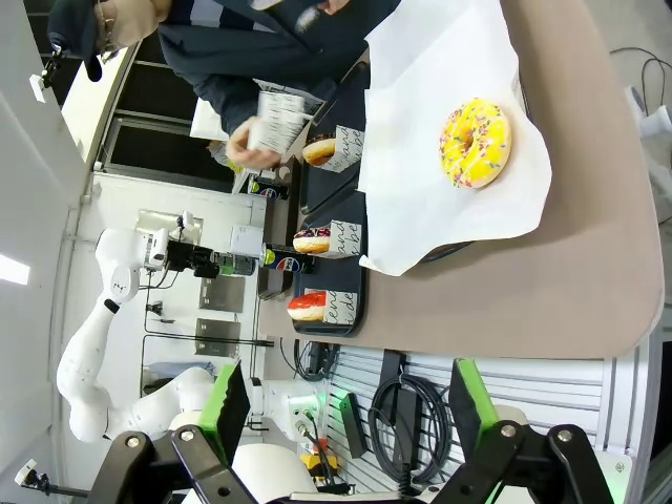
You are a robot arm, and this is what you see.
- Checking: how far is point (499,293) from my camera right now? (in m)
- about 0.343 m
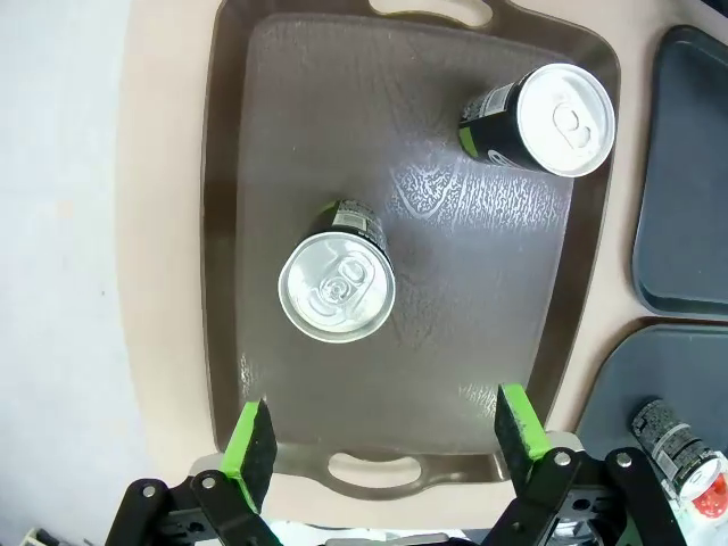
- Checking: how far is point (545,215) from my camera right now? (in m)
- about 0.289 m
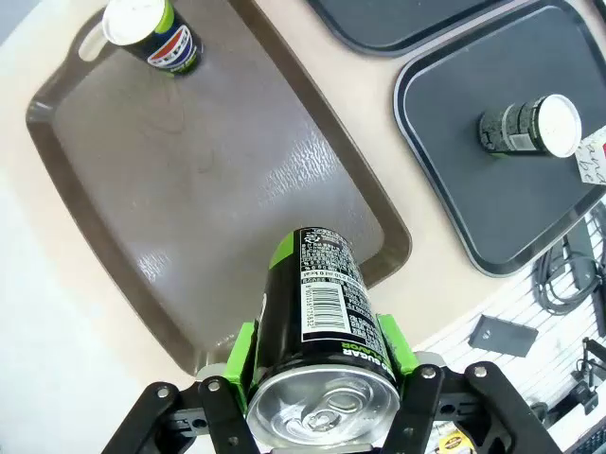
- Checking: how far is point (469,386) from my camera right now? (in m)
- about 0.086 m
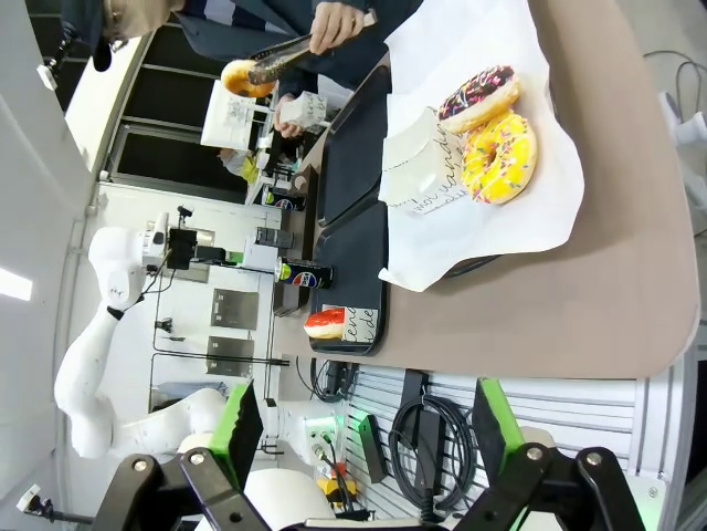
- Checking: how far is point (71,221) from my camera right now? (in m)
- about 2.804 m
